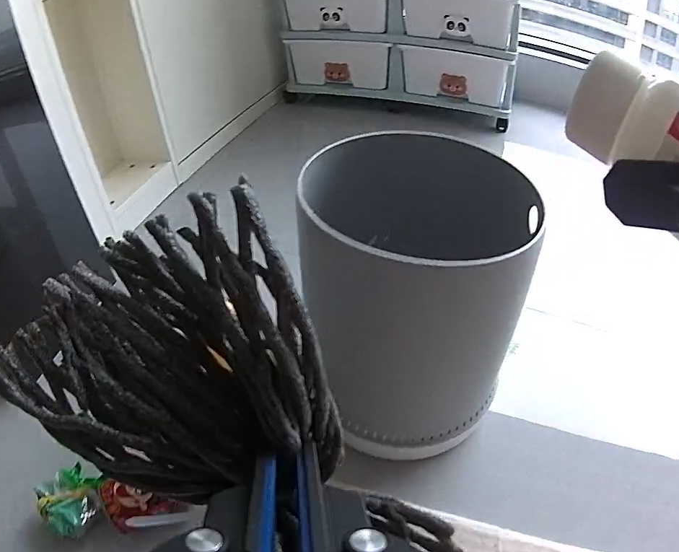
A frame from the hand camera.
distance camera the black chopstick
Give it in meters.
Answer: I can't find the black chopstick in this picture.
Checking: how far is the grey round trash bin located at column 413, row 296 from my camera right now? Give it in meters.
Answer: ~0.31 m
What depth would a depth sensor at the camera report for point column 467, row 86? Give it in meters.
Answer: ~1.10 m
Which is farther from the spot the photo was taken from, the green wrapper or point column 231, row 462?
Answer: the green wrapper
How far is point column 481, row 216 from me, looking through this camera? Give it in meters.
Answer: ~0.47 m
